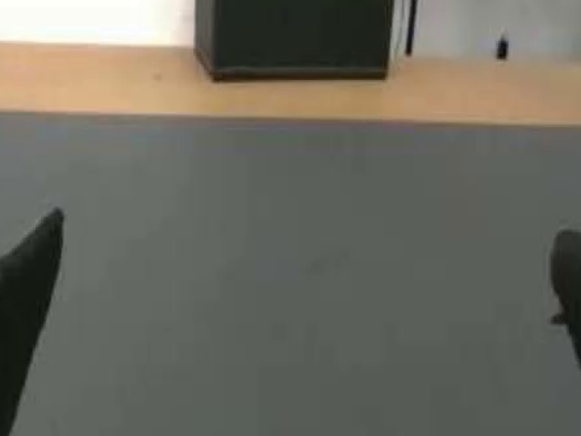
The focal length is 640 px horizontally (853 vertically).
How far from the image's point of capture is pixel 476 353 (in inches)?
12.21

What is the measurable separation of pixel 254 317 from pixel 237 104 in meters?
0.306

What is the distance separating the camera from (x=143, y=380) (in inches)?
10.73

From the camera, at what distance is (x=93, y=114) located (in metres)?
0.548

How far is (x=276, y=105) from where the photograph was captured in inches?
23.95

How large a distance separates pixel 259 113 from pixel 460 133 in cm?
17.9

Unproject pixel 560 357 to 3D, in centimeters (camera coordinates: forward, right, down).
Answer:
(31.4, 13.0, 5.1)

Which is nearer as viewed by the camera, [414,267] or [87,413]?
[87,413]

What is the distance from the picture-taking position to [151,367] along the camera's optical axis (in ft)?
0.922

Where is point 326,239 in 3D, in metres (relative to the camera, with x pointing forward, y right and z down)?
(0.392, 0.022, 0.010)

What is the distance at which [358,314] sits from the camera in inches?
12.92

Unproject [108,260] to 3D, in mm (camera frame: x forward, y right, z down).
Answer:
(351, -101, 18)

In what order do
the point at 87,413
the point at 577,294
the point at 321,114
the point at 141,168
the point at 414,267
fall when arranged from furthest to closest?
1. the point at 321,114
2. the point at 141,168
3. the point at 414,267
4. the point at 87,413
5. the point at 577,294

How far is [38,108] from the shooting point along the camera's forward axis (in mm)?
558

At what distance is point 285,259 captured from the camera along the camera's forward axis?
367 millimetres

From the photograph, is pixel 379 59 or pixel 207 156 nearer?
pixel 207 156

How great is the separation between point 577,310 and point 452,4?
321.2 centimetres

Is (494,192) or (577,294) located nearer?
(577,294)

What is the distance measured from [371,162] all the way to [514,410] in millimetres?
245

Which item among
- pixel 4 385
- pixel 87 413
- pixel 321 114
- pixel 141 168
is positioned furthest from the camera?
pixel 321 114

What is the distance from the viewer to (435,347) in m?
0.311

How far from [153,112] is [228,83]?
0.376ft

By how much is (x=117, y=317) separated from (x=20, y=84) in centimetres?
38.3
